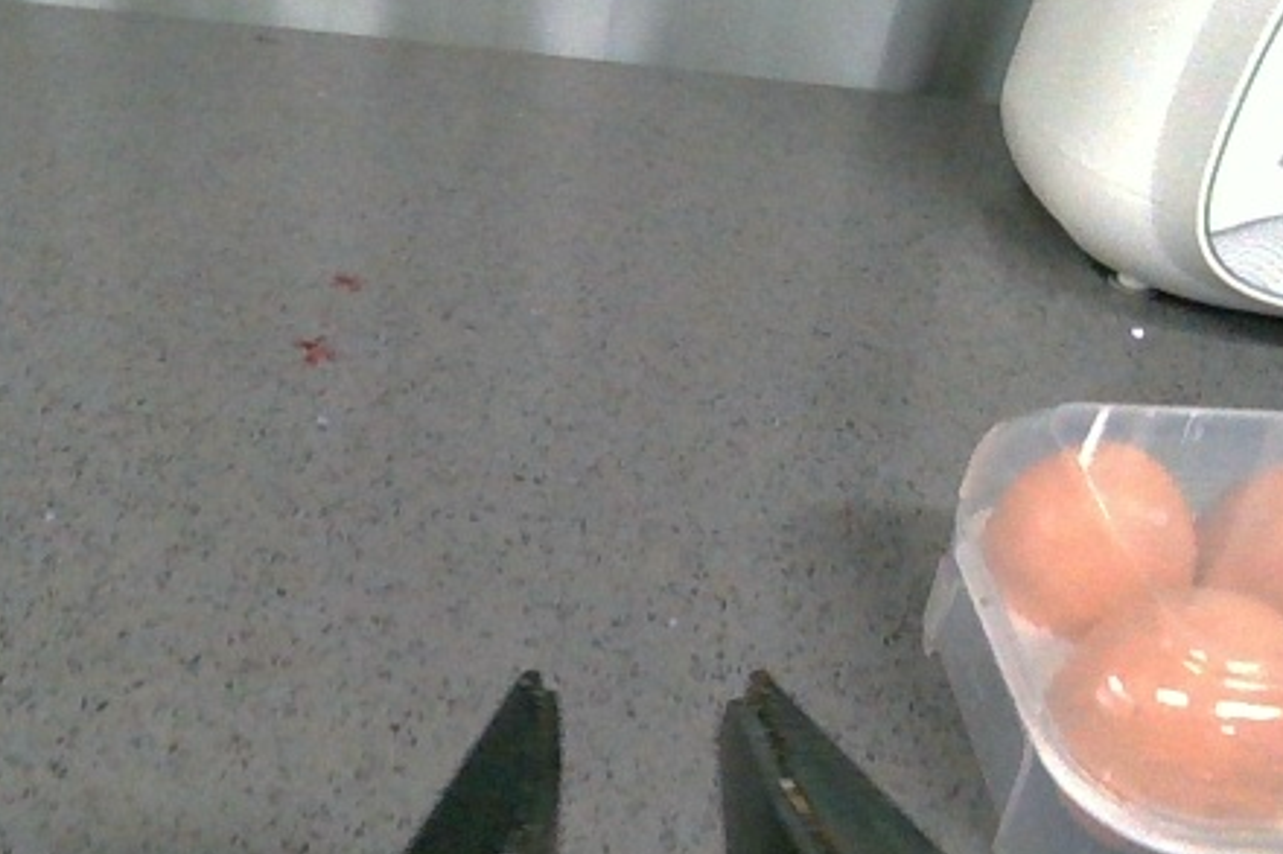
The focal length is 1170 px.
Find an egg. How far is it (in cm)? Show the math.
Location: (1089, 531)
Edge pixels: (996, 575), (1182, 492)
Size in the image = sqrt((1182 - 996)^2 + (575 - 492)^2) = 204 px
Actual size: about 4.0 cm
Depth = focal length * actual size / size in the image = 1170 * 4.0 / 204 = 22.9 cm
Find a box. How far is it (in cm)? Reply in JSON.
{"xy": [1115, 846], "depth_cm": 20.2}
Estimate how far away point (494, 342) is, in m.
0.386
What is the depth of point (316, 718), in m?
0.244
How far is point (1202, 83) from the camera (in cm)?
38.0
